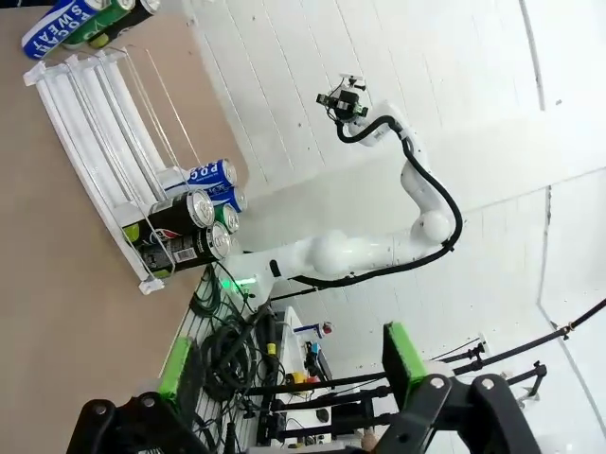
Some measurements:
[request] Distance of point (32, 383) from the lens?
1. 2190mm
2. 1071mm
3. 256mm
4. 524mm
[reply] 3. 256mm
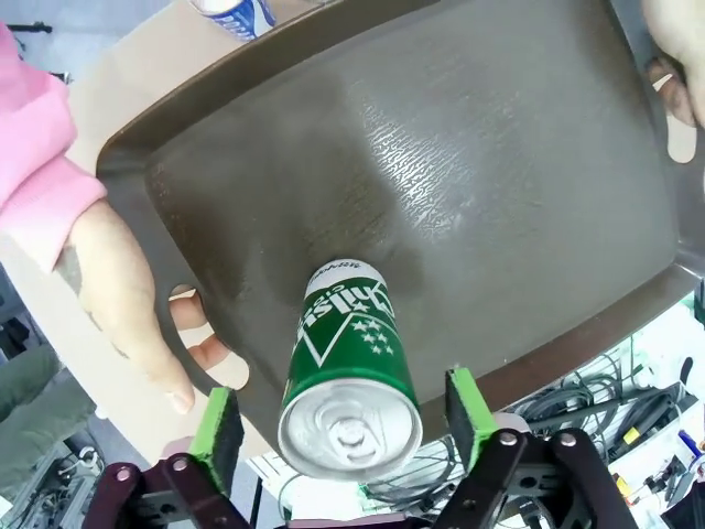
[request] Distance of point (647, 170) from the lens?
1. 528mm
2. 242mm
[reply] 2. 242mm
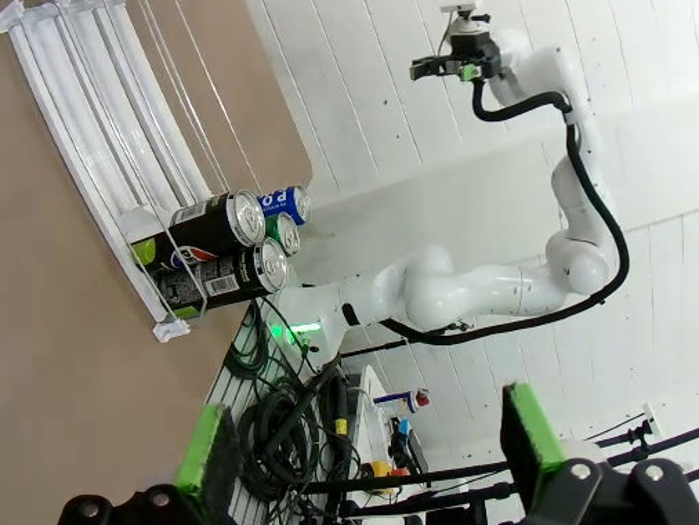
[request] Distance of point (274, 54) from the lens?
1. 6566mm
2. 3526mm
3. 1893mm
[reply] 3. 1893mm
